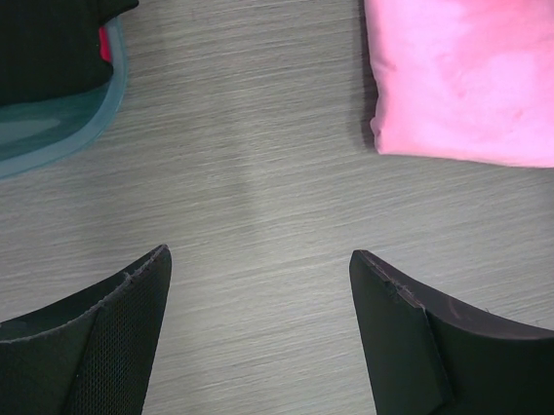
Tell me the distance from the viewpoint to the surface at <237, 390>.
Answer: 0.40 m.
Can you estimate how far the teal tub located at <48, 133> is from the surface at <201, 207>?
Answer: 0.16 m.
I need the actual distance from the surface at <149, 181> to the surface at <237, 390>, not the on-screen one.
Answer: 0.23 m.
How far is the surface at <149, 181> from me, looking through this camera?
Answer: 0.37 m.
quick q: the teal tub located at <48, 133> under 0.2 m from the cam?
Answer: No.
I want to know how far the surface at <74, 118> is from the surface at <372, 129>.
Answer: 0.28 m.
distance camera the surface at <201, 207>
Answer: 0.38 m.
